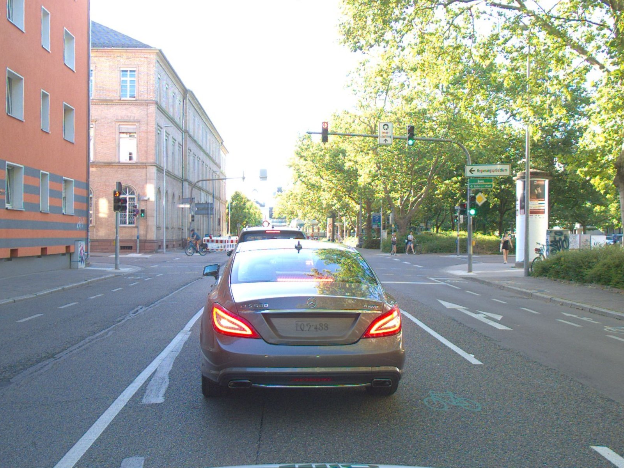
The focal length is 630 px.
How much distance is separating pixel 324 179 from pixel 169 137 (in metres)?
22.9

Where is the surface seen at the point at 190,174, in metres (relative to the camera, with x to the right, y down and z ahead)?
(-11.51, -5.31, 59.04)

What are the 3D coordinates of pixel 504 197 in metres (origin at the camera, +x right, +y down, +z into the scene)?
(17.34, -3.19, 57.36)

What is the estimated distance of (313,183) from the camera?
71922 mm

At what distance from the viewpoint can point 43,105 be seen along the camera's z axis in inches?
879

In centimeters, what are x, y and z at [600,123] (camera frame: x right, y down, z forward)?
(755, -277, 1670)

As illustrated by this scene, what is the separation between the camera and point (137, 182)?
4382 centimetres

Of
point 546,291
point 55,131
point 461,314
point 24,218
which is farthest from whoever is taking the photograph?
point 55,131

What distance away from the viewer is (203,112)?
213 ft

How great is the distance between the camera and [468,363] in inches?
300

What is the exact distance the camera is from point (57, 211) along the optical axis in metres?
23.2

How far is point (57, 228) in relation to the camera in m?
23.2

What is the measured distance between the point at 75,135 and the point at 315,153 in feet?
153

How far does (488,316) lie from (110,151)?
120 ft

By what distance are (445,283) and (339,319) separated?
1636 cm

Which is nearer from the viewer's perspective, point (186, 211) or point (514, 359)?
point (514, 359)

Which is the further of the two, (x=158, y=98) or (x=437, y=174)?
(x=437, y=174)

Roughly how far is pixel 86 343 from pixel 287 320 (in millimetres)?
4973

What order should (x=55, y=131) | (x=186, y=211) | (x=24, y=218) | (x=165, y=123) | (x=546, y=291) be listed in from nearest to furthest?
(x=546, y=291) < (x=24, y=218) < (x=55, y=131) < (x=165, y=123) < (x=186, y=211)

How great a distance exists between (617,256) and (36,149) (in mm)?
18478

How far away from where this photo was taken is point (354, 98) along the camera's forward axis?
4730cm

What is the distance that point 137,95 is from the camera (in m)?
43.9

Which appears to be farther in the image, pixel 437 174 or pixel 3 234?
pixel 437 174
